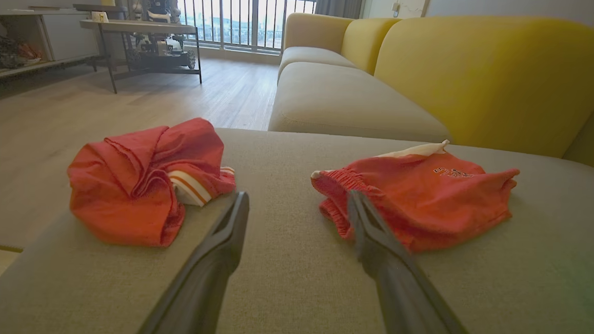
Any idea how far point (80, 108) is from point (132, 290)? [millimetres] 1837
Point to a crumpled garment, then give the depth in millimetres. (142, 182), 272 millimeters
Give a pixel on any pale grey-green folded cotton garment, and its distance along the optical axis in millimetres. pale grey-green folded cotton garment not visible
Where along the depth axis is point (230, 37), counting from the camera? [millimetres] 3376
